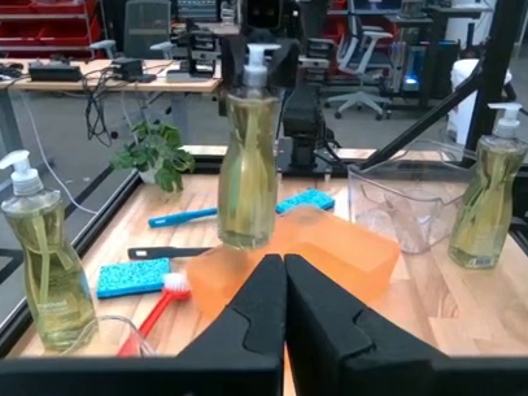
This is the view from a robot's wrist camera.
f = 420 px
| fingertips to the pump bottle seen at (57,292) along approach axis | 12.7 inches |
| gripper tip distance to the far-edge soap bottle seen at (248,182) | 15.0 inches |
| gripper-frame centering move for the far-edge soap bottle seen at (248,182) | 0.4 inches left, 3.4 inches down |
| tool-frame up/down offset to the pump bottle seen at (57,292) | 8.1 inches down |
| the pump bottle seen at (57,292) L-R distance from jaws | 9.1 inches left |
